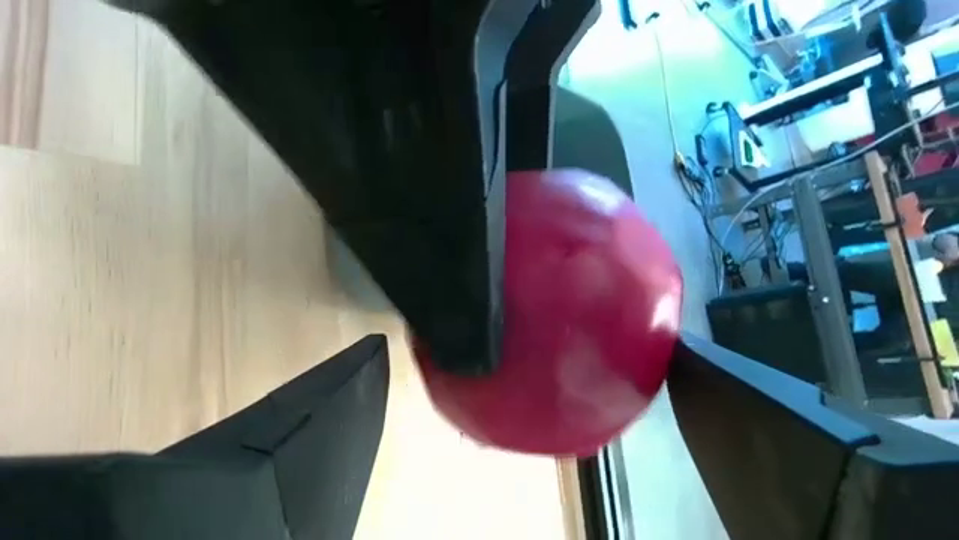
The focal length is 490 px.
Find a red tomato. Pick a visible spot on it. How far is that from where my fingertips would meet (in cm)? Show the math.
Where the fingertips would meet: at (535, 355), depth ≈ 10.9 cm
Red tomato: at (594, 279), depth ≈ 9.0 cm
Ahead = object depth − fingertip depth = 9.0 − 10.9 = -1.9 cm
Right of the fingertips ≈ 0.9 cm
Down from the fingertips ≈ -1.7 cm
Total distance = √(ahead² + right² + down²) = √((-1.9)² + 0.9² + (-1.7)²) = 2.7 cm
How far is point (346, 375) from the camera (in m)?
0.081
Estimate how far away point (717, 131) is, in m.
3.359
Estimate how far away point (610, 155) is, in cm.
35.6
